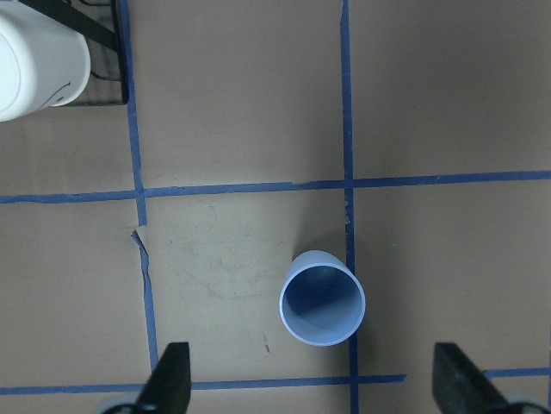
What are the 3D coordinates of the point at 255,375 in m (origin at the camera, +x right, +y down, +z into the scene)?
(-0.028, 0.204, 0.489)

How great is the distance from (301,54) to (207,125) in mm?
130

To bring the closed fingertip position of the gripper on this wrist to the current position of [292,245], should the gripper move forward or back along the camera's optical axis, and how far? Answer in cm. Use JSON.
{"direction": "forward", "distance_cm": 30.8}

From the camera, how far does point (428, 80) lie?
1.446ft

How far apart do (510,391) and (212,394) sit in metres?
0.365

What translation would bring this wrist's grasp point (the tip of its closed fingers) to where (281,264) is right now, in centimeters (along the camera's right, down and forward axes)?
(-0.9, 0.8, 31.1)

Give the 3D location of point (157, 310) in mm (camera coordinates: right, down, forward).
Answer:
(-144, 122, 481)

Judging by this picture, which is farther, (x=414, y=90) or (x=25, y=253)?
(x=25, y=253)

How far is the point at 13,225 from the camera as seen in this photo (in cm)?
47.0

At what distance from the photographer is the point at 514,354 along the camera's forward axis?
1.574ft

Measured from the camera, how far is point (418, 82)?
1.448 ft

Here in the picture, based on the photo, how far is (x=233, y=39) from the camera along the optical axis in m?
0.439

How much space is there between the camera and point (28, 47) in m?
0.292

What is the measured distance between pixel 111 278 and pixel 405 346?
1.189ft

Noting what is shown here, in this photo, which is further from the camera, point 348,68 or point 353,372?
point 353,372

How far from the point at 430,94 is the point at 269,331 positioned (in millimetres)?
331

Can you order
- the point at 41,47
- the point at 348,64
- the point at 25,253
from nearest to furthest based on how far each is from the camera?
the point at 41,47 < the point at 348,64 < the point at 25,253

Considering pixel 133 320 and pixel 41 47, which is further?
pixel 133 320

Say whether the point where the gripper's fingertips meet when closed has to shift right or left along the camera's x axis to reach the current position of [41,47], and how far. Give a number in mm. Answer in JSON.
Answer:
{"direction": "left", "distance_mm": 194}

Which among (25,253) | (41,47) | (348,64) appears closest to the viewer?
(41,47)

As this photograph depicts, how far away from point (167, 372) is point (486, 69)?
1.504ft

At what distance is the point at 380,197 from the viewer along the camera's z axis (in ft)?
1.506

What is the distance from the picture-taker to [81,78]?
368mm

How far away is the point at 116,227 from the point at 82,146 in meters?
0.100

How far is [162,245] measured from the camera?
0.471 m

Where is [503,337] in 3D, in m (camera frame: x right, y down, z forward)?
(0.270, 0.155, 0.478)

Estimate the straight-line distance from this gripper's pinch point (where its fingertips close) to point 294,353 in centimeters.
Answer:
34.6
